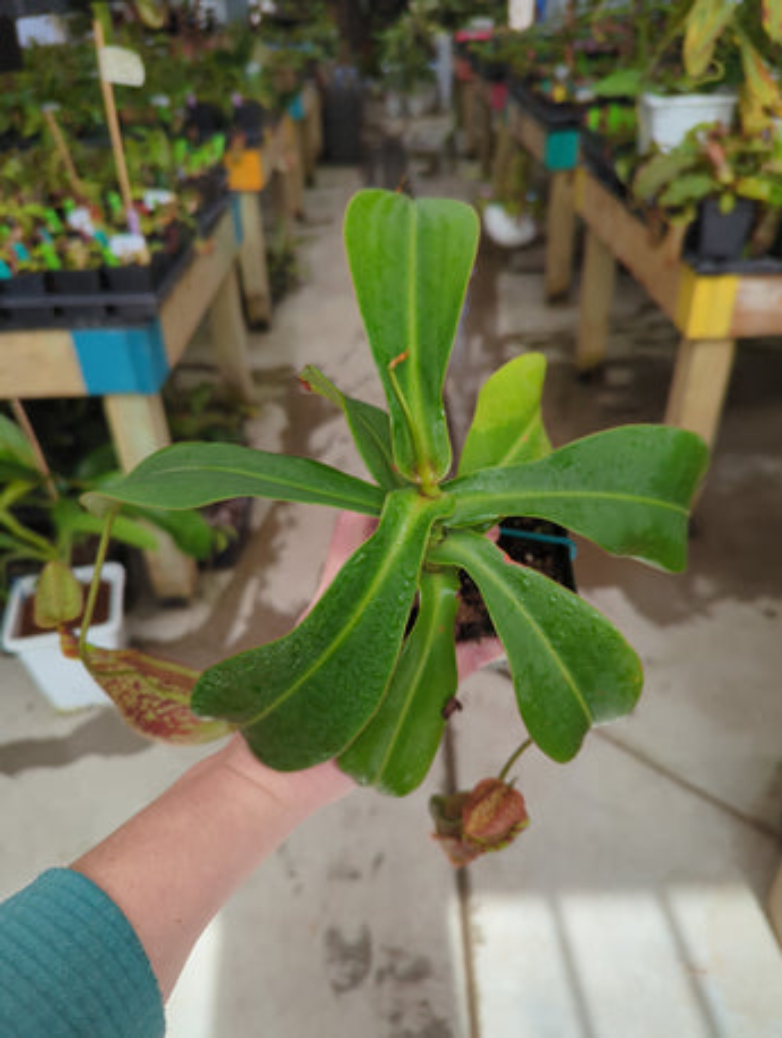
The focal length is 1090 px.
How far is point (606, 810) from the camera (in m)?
1.012
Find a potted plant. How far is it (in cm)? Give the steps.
Location: (420, 545)
Edge pixels: (302, 767), (474, 214)
Size in the image = sqrt((474 - 302)**2 + (767 - 214)**2) = 579 px
True size ~ 33.3 cm
Depth = focal length * true size / size in the image = 1090 * 33.3 / 579 = 62.7 cm
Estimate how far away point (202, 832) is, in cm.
64.1
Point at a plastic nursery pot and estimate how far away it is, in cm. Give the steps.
Location: (524, 551)
Edge pixels: (456, 628), (561, 526)
Size in the image = sqrt((561 - 456)**2 + (628 - 526)**2) = 146 px
True size ~ 10.0 cm
Depth = focal length * true size / size in the image = 1090 * 10.0 / 146 = 74.7 cm
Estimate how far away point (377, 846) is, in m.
0.994
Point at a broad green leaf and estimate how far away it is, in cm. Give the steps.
Location: (234, 481)
Edge pixels: (85, 495), (381, 492)
Size in the image = sqrt((381 - 85)**2 + (495 - 492)**2) = 296 px
True size ~ 17.1 cm
Depth = focal length * true size / size in the image = 1090 * 17.1 / 296 = 63.0 cm
